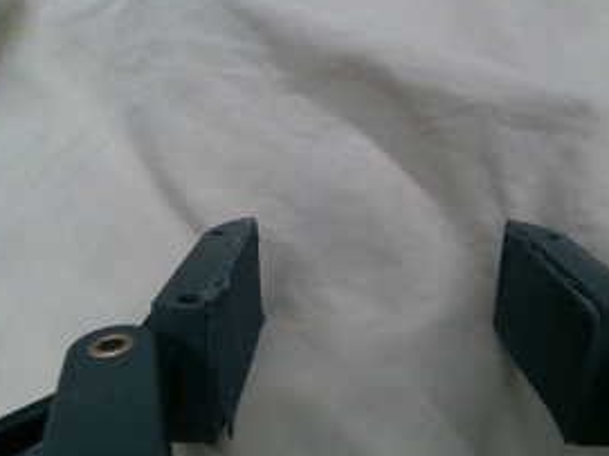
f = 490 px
Question: Is the spot at pixel <304, 81> nearer to the point the photo was taken from than the spot at pixel <216, 356>?
Answer: no

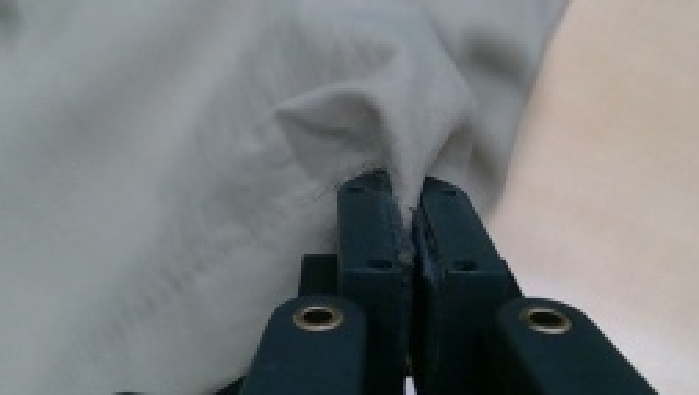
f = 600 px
Question: Is the spot at pixel <573, 393> nearer to the point the photo was taken from than the spot at pixel <692, 310>?
Answer: yes

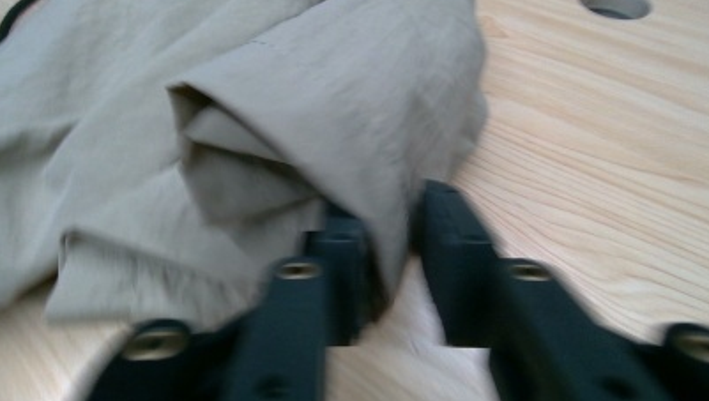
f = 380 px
Question: Is the spot at pixel <488, 138> nearer to the point the photo was taken from than the spot at pixel <39, 310>?
Answer: no

